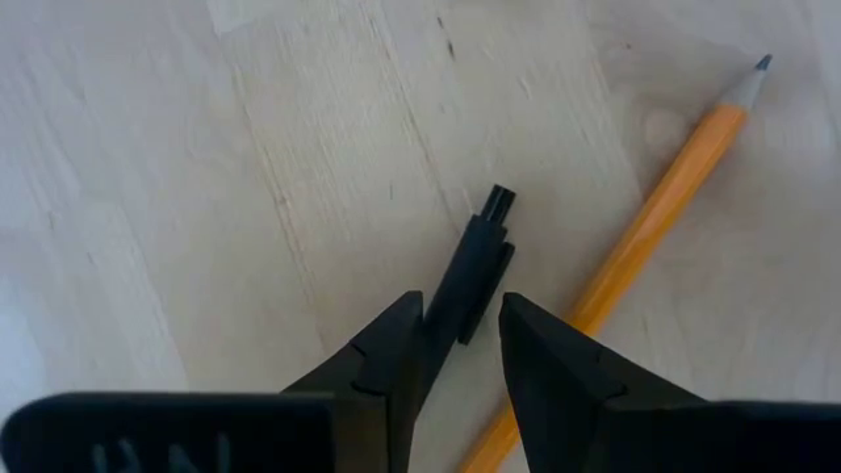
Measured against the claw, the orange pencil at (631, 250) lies right.
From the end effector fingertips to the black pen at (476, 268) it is 1.2 cm.
